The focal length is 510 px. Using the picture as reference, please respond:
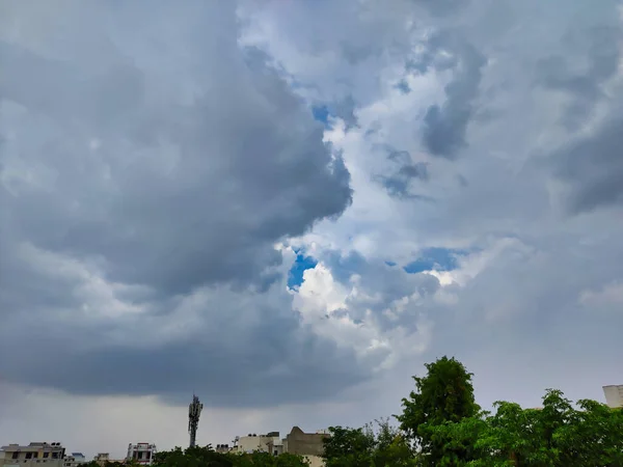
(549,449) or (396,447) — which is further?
(396,447)

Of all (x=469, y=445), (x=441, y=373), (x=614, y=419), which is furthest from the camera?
(x=441, y=373)

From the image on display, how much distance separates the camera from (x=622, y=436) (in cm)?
2969

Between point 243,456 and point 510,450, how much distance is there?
121 feet

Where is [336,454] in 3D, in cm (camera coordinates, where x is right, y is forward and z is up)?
(311, 6247, -2700)

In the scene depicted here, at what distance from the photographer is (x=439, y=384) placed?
44.2 m

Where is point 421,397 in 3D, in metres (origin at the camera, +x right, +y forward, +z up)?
(9.78, 45.59, -14.70)

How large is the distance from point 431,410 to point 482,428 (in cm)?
999

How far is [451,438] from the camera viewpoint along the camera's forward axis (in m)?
39.1

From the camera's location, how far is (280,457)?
183 feet

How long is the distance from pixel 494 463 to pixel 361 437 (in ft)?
130

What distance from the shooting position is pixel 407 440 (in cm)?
4831

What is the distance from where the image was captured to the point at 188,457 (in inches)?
1602

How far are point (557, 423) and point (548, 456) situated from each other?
6.49 ft

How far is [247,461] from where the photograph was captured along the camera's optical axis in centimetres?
5269

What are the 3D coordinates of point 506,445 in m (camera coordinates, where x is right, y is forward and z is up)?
(12.26, 32.16, -13.37)

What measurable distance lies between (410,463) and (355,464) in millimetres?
6900

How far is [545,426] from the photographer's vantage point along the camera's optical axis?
3155cm

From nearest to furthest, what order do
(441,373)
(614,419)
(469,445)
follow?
(614,419) < (469,445) < (441,373)

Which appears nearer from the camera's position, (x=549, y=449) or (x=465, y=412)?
(x=549, y=449)

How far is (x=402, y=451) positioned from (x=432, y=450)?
249 centimetres

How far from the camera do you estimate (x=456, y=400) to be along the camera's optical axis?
43125 millimetres

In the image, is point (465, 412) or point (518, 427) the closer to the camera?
point (518, 427)
